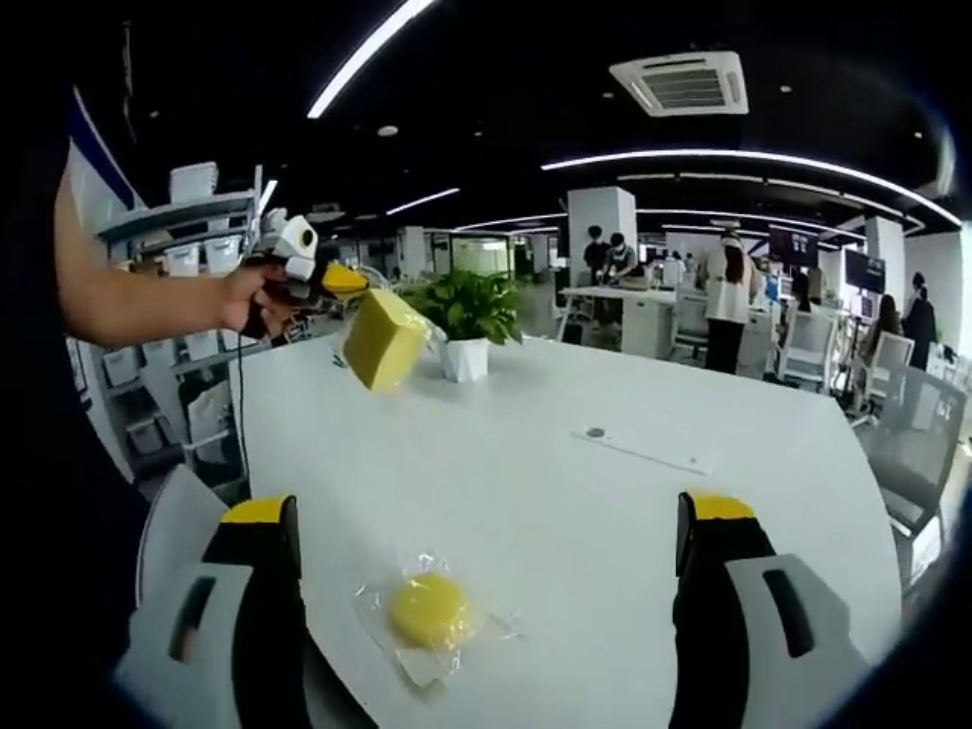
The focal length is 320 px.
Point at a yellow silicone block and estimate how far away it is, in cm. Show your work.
Position in the image: (383, 339)
Endpoints: (363, 383), (404, 301)
Size in the image = sqrt((404 - 363)^2 + (383 - 301)^2) = 92 px
Real size ≈ 8.9 cm
Distance from the camera = focal length * real size / size in the image = 320 * 8.9 / 92 = 31.0 cm
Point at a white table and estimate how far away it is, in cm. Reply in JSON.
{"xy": [638, 517], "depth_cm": 38.0}
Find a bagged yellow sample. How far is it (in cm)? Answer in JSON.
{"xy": [429, 609], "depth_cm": 23.2}
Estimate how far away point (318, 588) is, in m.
0.272
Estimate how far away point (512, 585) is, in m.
0.299
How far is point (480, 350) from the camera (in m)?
0.913
